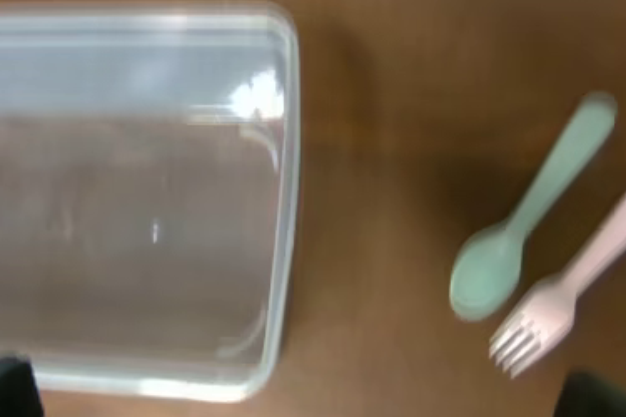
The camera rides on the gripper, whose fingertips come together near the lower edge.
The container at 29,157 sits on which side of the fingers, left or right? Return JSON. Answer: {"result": "left"}
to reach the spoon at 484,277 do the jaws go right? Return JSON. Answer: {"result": true}
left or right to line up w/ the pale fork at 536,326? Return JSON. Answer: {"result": "right"}
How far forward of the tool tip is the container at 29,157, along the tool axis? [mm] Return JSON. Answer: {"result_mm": 280}
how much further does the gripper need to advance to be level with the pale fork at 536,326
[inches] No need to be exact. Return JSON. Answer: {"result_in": 7}
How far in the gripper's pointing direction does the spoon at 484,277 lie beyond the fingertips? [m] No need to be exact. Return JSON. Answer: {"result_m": 0.20}
